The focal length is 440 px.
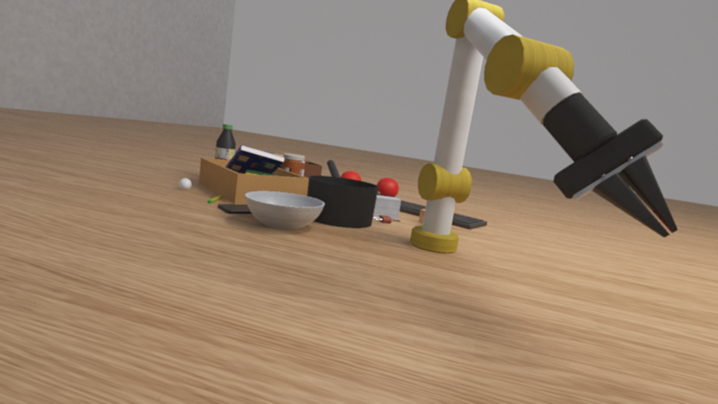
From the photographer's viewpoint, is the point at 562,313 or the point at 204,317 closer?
the point at 204,317

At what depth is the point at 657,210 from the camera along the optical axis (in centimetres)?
48.9

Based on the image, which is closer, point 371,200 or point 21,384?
point 21,384

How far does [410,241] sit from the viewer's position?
927mm

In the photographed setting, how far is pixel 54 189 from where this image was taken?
0.946 metres

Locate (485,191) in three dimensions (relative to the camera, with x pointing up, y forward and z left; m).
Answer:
(0.060, 2.449, -0.705)

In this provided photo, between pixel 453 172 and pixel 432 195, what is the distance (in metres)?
0.065

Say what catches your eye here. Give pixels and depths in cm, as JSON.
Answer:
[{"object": "block", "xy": [387, 207], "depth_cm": 119.1}, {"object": "book", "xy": [254, 161], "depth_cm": 120.6}, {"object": "bowl", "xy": [281, 213], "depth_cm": 84.5}, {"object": "pot", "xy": [343, 199], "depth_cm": 98.1}]

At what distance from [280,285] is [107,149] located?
1.554m

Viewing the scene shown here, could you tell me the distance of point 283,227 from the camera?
877 mm

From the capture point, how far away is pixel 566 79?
0.543 metres

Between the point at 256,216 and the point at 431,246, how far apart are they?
35.6cm

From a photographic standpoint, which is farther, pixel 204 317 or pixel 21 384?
pixel 204 317

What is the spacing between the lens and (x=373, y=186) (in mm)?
1097

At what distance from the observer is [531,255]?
997 mm

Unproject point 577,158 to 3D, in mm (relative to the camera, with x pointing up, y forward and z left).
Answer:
(53, 528, -263)

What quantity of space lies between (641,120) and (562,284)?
381mm

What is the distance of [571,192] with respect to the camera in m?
0.519
